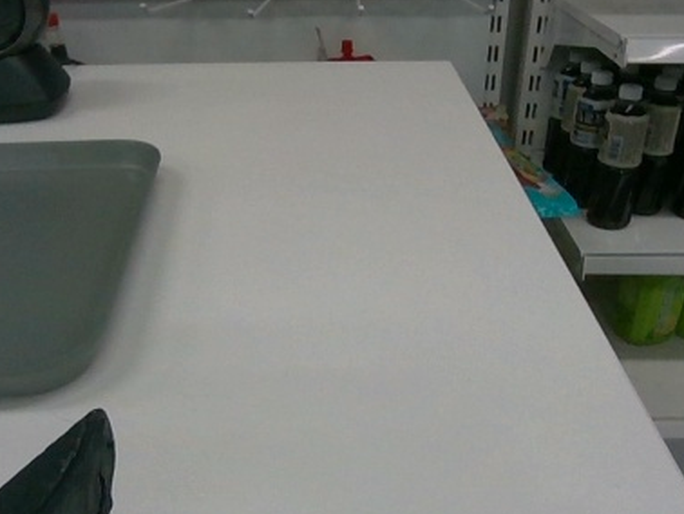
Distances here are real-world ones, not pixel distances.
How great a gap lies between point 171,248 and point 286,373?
0.434 feet

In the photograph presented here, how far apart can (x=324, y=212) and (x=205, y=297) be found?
11.4cm

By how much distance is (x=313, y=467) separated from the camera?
0.266 m

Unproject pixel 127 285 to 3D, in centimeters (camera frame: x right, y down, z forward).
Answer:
(-11.2, 1.4, 37.5)

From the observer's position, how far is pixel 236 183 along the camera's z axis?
0.488 m

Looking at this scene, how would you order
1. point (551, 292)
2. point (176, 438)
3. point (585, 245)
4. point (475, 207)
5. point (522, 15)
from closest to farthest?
point (176, 438)
point (551, 292)
point (475, 207)
point (585, 245)
point (522, 15)

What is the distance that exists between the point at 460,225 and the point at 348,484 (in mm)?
216

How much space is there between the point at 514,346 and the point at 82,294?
0.213 meters

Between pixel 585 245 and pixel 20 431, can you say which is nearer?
pixel 20 431

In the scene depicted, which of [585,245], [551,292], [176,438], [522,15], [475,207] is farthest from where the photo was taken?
[522,15]

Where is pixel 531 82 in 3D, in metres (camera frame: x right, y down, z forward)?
(0.330, -0.307, 1.265)

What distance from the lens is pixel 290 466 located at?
0.874 feet

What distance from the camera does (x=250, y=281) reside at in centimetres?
38.0

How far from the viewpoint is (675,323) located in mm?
1253

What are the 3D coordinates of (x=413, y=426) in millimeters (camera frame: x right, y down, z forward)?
(28, 67, 285)

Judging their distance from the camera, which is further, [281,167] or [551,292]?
[281,167]

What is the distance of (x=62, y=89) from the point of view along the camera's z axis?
0.611 metres

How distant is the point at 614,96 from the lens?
1071 millimetres

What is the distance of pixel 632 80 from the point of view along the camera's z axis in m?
1.092

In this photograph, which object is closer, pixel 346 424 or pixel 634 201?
pixel 346 424

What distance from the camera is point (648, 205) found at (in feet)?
3.681

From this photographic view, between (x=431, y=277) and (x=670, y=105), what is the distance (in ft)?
2.719

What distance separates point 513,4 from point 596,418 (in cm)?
106.7
